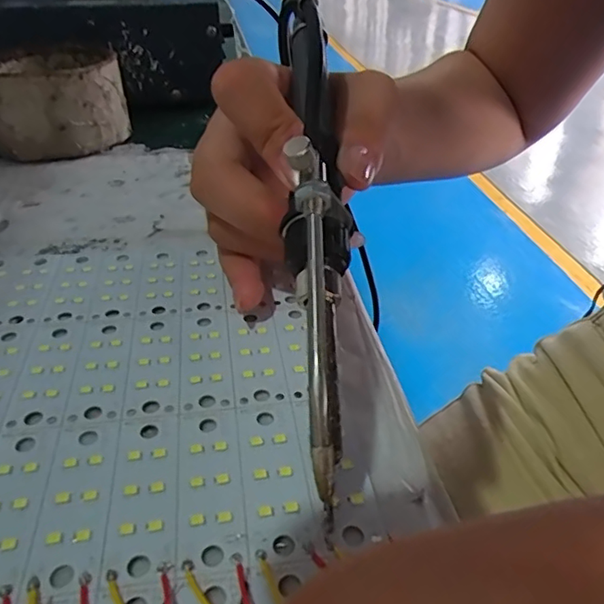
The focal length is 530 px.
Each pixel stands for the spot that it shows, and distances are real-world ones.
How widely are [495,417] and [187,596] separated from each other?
11.01 inches

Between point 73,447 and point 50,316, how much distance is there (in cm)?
6.1

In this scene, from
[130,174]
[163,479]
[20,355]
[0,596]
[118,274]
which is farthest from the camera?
[130,174]

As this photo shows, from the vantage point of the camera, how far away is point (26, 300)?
0.624 feet

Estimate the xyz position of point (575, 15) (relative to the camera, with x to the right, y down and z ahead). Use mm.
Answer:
(157, -165, 305)

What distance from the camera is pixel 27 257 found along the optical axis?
0.707 feet

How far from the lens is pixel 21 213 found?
24.7 cm

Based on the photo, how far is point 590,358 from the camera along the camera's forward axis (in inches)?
13.71

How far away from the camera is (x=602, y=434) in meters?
0.304

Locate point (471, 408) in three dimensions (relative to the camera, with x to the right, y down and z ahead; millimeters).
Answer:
(117, 74, 375)

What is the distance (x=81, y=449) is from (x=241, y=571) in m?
0.055

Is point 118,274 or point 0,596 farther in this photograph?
point 118,274

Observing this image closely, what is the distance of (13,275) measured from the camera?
0.204m

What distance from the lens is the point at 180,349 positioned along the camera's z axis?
0.573 ft

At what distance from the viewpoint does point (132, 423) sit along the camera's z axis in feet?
0.491

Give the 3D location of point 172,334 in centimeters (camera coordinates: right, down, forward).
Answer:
(-4.4, 1.1, 18.1)

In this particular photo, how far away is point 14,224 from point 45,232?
1.8 cm

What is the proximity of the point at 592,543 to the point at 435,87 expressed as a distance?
12.42 inches

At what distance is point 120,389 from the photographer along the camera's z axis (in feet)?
0.523

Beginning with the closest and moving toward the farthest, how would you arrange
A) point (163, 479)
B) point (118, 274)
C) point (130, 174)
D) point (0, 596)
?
1. point (0, 596)
2. point (163, 479)
3. point (118, 274)
4. point (130, 174)

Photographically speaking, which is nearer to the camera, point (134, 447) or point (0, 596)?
point (0, 596)

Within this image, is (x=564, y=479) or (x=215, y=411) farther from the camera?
(x=564, y=479)

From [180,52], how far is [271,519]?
332mm
